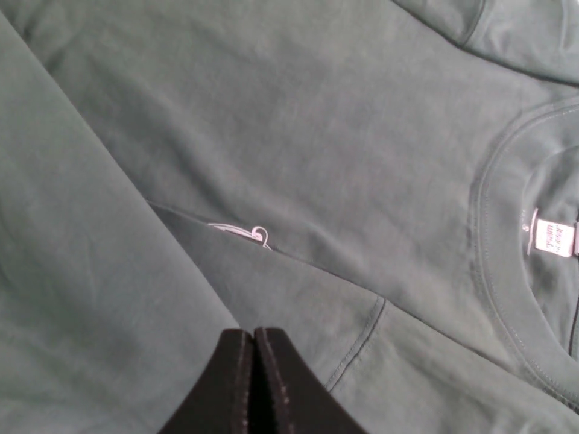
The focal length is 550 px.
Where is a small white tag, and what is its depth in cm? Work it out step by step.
Position in the image: (553, 239)
Opposite edges: (535, 234), (573, 242)
Size in the image = √((573 - 535)² + (242 - 234)²) = 39 px
True size ≈ 2.3 cm
Depth = focal length × true size / size in the image = 550 × 2.3 / 39 = 32.4 cm
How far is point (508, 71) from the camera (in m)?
0.332
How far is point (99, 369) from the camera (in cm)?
25.3
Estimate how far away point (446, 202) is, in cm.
30.7
